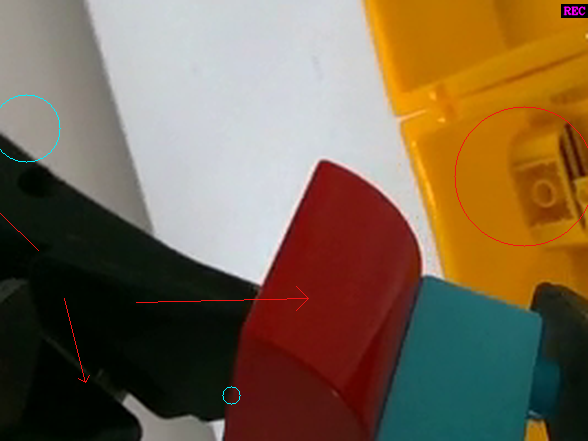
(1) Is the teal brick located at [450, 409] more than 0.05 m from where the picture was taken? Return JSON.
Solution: {"value": true}
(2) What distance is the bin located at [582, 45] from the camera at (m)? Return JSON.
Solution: {"value_m": 0.309}
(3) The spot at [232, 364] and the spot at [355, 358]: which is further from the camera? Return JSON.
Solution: {"value": "spot at [232, 364]"}
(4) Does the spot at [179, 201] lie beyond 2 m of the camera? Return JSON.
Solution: {"value": false}
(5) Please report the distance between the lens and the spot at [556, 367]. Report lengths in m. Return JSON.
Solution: {"value_m": 0.132}
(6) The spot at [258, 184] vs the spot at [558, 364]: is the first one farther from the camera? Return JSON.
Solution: {"value": true}
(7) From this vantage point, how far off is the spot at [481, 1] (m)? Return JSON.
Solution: {"value_m": 0.422}
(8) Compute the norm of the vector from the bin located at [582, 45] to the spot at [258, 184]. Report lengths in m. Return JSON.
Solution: {"value_m": 0.367}
